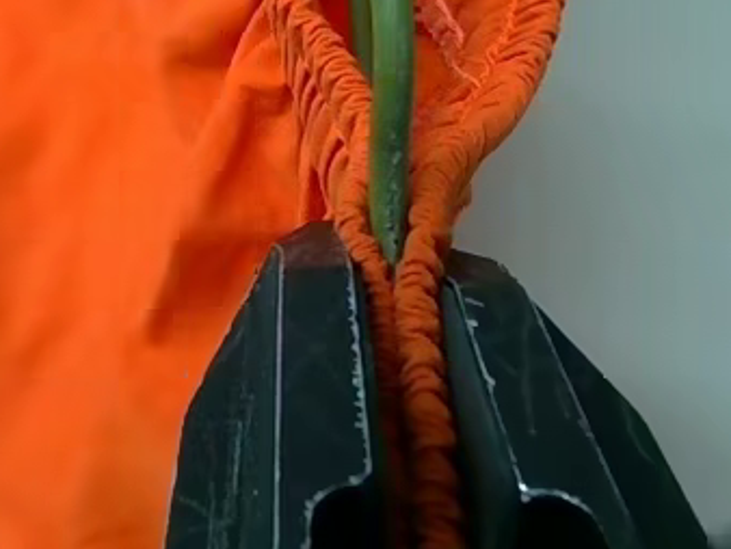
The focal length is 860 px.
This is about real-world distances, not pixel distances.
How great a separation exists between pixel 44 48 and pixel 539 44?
17.2cm

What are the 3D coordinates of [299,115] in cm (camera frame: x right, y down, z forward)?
(-0.8, -2.0, 10.3)

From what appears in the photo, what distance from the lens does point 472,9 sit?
0.409ft

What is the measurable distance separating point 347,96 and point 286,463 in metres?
0.046

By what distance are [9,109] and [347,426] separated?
201mm

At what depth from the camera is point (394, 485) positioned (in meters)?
0.065

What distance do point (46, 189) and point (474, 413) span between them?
0.583 ft

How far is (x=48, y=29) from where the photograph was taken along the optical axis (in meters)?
0.233

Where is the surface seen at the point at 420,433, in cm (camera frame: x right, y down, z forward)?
(0.4, 1.2, 6.8)

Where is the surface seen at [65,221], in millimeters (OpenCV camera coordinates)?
(-75, -13, 210)

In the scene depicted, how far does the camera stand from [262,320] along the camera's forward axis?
7.1 centimetres

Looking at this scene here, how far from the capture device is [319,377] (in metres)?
0.064

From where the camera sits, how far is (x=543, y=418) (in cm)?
6.5

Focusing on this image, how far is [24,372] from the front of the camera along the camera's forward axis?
195 mm

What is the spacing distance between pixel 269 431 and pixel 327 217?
36 millimetres

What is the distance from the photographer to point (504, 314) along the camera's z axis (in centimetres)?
7.2

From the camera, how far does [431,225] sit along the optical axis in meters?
0.080

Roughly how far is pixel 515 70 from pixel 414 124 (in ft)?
0.057
